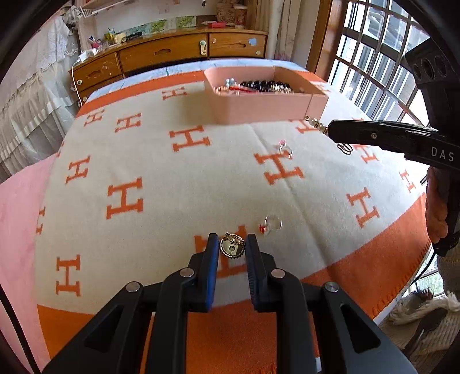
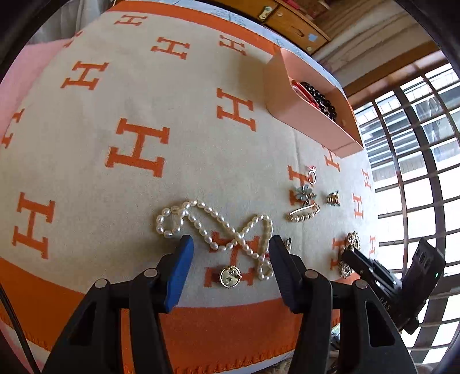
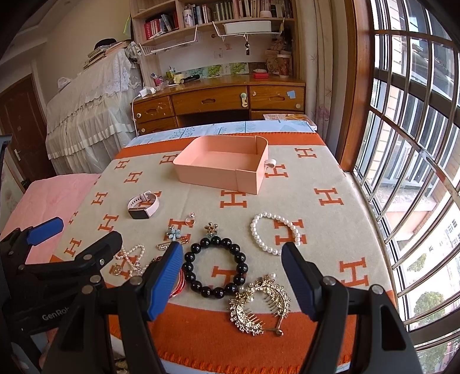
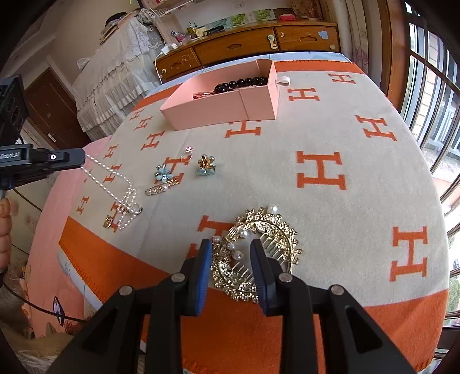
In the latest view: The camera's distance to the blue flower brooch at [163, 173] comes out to 206 mm.
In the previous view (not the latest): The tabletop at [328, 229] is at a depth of 242 mm.
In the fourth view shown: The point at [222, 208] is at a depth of 164 mm.
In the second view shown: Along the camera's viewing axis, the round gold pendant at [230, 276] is 132 mm out.
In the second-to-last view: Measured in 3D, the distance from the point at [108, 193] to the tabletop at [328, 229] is 490 mm.
